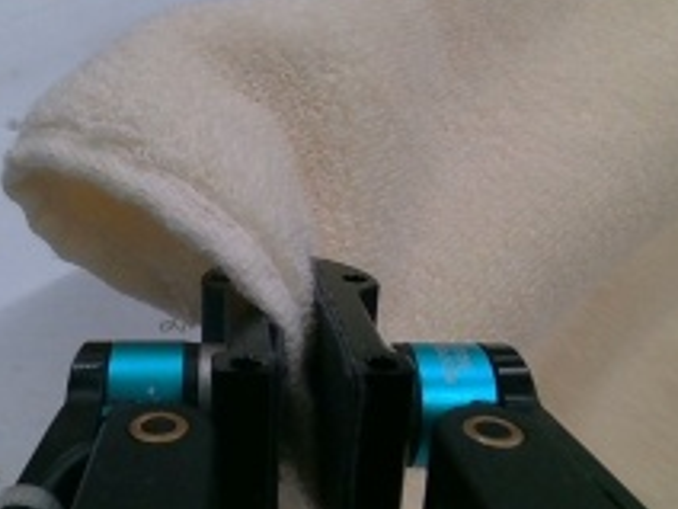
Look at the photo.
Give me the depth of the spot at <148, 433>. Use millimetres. 68 mm
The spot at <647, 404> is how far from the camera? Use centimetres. 24.8 cm
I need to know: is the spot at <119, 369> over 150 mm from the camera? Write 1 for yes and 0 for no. 0
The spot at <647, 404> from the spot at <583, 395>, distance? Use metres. 0.023 m
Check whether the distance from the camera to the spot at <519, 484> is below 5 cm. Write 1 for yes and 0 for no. 0
